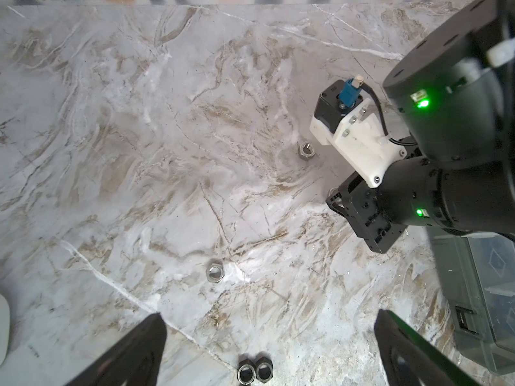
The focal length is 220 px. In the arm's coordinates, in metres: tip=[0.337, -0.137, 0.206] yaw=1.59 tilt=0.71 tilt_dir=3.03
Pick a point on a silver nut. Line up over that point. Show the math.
Silver nut: at (306, 151)
Spot straight below the gripper: (252, 283)
Error right in the picture: about 0.078 m
Error up in the picture: about 0.176 m
Picture right, in the arm's axes = (cos(yaw), sin(yaw)) = (cos(1.59), sin(1.59)) = (-0.019, 1.000)
Picture up, in the arm's axes = (-sin(yaw), cos(yaw)) = (-1.000, -0.019)
Move = error right * picture right + error up * picture up = 0.078 * (-0.019, 1.000) + 0.176 * (-1.000, -0.019) = (-0.177, 0.075) m
New position = tip + move = (0.337, -0.137) + (-0.177, 0.075) = (0.160, -0.062) m
Distance to move = sqrt((-0.177)^2 + 0.075^2) = 0.192 m
Already lined up (within 0.02 m)? 0.192 >= 0.02, so no
